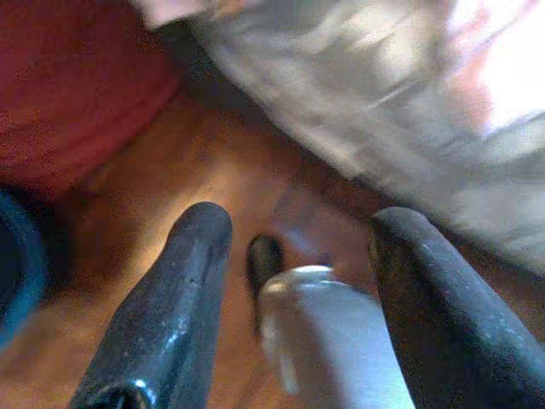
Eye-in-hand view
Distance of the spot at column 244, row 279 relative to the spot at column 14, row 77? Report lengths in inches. About 17.7 in, straight-line.
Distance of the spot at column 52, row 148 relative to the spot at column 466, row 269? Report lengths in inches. About 20.2 in, straight-line.
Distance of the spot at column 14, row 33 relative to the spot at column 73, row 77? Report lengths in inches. About 3.3 in, straight-line.
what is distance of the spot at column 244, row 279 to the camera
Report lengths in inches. Depth: 25.2 in.
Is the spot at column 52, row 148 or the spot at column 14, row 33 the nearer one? Pretty sure it's the spot at column 14, row 33.
